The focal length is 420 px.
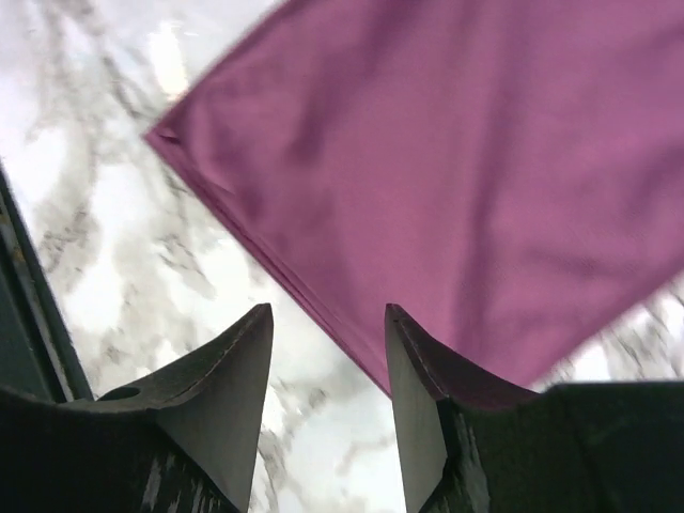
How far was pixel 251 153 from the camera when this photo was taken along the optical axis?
0.213 meters

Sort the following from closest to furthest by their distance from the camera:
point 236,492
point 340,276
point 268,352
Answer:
point 236,492, point 268,352, point 340,276

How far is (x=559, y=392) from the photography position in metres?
0.036

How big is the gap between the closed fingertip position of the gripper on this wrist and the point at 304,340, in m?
0.095

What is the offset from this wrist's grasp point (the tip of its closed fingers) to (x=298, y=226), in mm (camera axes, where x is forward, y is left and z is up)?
(75, 19, 37)

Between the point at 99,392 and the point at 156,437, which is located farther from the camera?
the point at 99,392

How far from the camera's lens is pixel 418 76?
0.212 metres

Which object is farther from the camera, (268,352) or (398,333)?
(268,352)

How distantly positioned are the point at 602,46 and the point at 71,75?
0.881ft

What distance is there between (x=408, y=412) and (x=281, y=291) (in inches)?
5.67

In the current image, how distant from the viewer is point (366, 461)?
0.258 meters

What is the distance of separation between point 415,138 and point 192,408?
0.599ft

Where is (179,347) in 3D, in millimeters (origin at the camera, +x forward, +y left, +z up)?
(234, 93, -50)

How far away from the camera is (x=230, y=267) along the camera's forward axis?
0.744 feet

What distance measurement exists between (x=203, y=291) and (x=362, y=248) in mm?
90

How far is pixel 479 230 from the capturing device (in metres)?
0.232

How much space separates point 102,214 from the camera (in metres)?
0.216

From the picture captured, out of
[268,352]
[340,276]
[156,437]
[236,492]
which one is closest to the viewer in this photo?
[156,437]

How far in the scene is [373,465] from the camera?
0.851ft

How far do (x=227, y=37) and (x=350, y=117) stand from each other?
7.1 cm

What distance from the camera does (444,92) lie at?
0.215 meters

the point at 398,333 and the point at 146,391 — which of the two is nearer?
the point at 146,391

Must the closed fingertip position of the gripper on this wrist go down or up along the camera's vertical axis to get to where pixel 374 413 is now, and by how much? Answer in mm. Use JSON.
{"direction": "down", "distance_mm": 73}

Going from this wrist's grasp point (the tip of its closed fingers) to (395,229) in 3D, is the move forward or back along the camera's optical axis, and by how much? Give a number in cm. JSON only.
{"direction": "forward", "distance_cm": 8.0}

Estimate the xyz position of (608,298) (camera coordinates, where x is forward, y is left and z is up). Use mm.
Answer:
(247, -157, -24)

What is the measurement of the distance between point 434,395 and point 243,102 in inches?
7.20

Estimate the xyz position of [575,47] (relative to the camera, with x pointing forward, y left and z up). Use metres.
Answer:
(0.215, -0.120, 0.110)
